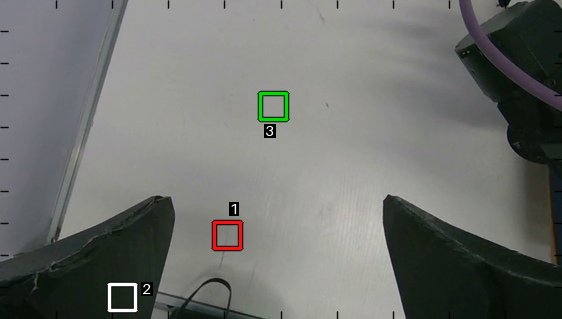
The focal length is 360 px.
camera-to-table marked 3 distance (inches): 18.2
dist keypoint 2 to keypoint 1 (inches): 13.7
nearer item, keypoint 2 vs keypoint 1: keypoint 2
